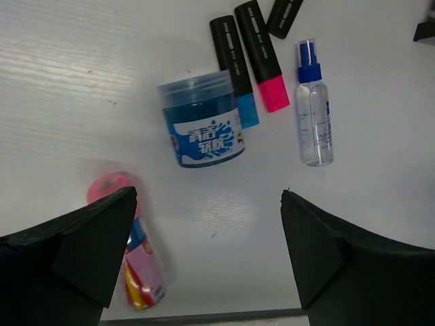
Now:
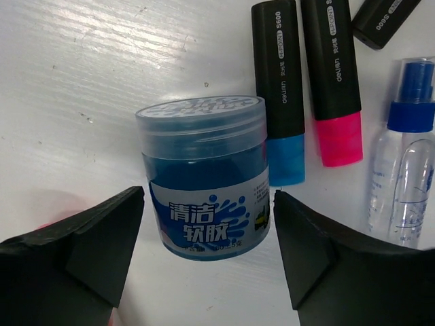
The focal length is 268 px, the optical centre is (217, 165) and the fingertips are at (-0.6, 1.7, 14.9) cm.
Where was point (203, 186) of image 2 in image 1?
[206, 116]
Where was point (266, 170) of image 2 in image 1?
[237, 109]
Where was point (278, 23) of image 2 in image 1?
[226, 29]
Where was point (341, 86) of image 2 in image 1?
[268, 61]
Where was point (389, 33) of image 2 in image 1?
[287, 28]
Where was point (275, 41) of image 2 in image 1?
[226, 39]
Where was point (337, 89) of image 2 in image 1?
[266, 63]
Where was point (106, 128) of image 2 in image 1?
[126, 107]
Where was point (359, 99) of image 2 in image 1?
[279, 67]
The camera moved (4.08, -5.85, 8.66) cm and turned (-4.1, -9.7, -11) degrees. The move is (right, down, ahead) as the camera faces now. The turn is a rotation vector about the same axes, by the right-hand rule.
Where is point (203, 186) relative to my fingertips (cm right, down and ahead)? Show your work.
Same point in image 1: (206, 116)
Lens distortion: small
Corrected for the turn = (206, 116) rotated by (4.1, 9.7, 11) degrees = (263, 99)
Disparity in y = 99 − 186 = -87 px
Pixels from centre = 99 − 165 = -66 px
Depth = (focal length × move down − pixels from centre × move ahead) / disparity = (268 × (-5.85) − (-66) × 8.66) / (-87) = (-1567.8 − (-571.56)) / (-87) = -996.24 / (-87) = 11.5 cm
Right of the camera = (x − centre x) × depth / focal length = (203 − 217) × 11.5 / 268 = -0.6 cm
Down from the camera = (y − centre y) × depth / focal length = (186 − 165) × 11.5 / 268 = 0.9 cm
Offset = (right, down, depth) − fingertips = (-0.6, 0.9, 11.5) − (-0.6, 1.7, 14.9) = (0.0, -0.8, -3.4) cm
Would the fingertips close on that exact spot? no
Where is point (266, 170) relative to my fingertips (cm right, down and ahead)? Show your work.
Same point in image 1: (237, 109)
Lens distortion: small
Corrected for the turn = (237, 109) rotated by (4.1, 9.7, 11) degrees = (297, 96)
Disparity in y = 96 − 170 = -74 px
Pixels from centre = 96 − 165 = -69 px
Depth = (focal length × move down − pixels from centre × move ahead) / disparity = (268 × (-5.85) − (-69) × 8.66) / (-74) = (-1567.8 − (-597.54)) / (-74) = -970.26 / (-74) = 13.1 cm
Right of the camera = (x − centre x) × depth / focal length = (266 − 217) × 13.1 / 268 = 2.4 cm
Down from the camera = (y − centre y) × depth / focal length = (170 − 165) × 13.1 / 268 = 0.2 cm
Offset = (right, down, depth) − fingertips = (2.4, 0.2, 13.1) − (-0.6, 1.7, 14.9) = (3.0, -1.5, -1.8) cm
Would the fingertips close on that exact spot? no
